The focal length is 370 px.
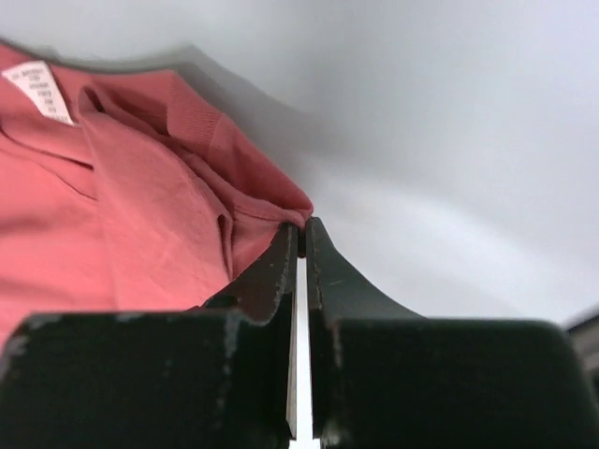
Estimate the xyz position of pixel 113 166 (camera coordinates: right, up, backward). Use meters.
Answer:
(-0.088, 0.028, -0.169)

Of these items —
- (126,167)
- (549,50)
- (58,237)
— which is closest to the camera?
(549,50)

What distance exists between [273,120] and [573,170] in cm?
12.7

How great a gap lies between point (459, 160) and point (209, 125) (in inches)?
4.36

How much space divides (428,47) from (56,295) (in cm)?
25.5

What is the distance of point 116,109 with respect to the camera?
6.67 inches

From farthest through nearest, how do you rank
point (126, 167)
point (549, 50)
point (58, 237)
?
point (58, 237) > point (126, 167) > point (549, 50)

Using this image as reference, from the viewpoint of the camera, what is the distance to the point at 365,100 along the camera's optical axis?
0.154 m

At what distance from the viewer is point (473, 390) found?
34mm

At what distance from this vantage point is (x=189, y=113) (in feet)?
0.535

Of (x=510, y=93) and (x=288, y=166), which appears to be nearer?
(x=510, y=93)

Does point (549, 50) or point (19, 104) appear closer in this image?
point (549, 50)

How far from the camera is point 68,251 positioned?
0.220 meters

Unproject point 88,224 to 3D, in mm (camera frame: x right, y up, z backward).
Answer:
(-125, 1, -211)

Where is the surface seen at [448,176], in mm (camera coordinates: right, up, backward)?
(64, 22, -162)

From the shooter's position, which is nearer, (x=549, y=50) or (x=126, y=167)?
(x=549, y=50)

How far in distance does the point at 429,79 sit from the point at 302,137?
0.060 meters

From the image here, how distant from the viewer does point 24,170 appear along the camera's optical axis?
0.200m

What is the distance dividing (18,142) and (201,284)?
12.2cm

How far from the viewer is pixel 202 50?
16.1 cm

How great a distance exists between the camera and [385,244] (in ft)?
0.622

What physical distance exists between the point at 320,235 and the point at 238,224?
0.169ft

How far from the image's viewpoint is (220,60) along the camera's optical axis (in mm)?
161
